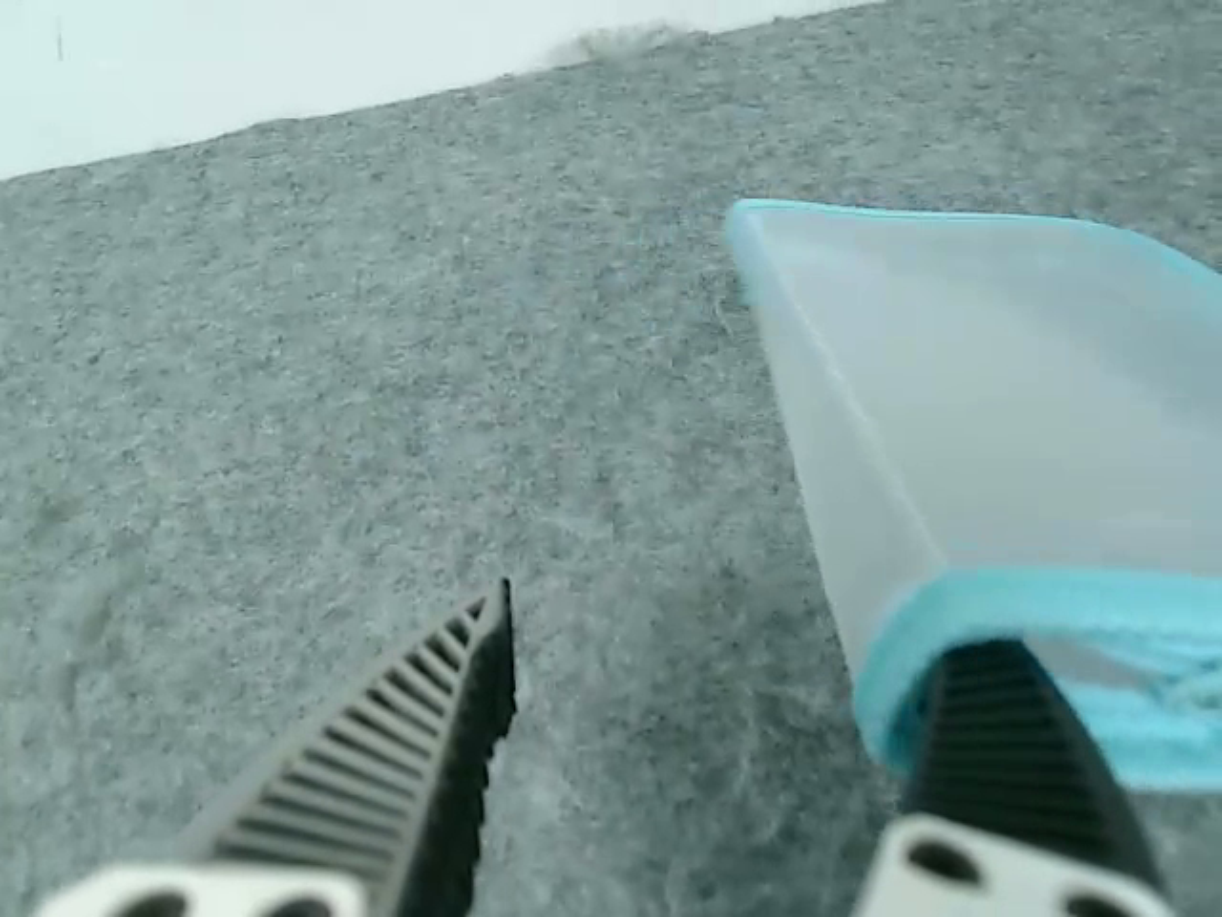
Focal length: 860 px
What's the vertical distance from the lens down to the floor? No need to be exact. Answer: roughly 213 mm
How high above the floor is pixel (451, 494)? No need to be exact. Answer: roughly 0 mm
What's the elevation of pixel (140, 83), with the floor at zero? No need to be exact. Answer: roughly 25 mm
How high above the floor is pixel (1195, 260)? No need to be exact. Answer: roughly 0 mm
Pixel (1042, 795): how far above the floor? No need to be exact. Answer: roughly 129 mm
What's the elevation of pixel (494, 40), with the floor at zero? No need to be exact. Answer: roughly 16 mm
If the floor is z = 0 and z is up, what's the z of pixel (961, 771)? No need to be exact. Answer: roughly 128 mm
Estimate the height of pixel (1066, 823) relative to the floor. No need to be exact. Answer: roughly 131 mm
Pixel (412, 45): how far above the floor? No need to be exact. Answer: roughly 20 mm
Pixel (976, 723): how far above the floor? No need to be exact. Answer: roughly 122 mm
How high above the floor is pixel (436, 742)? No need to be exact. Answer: roughly 125 mm
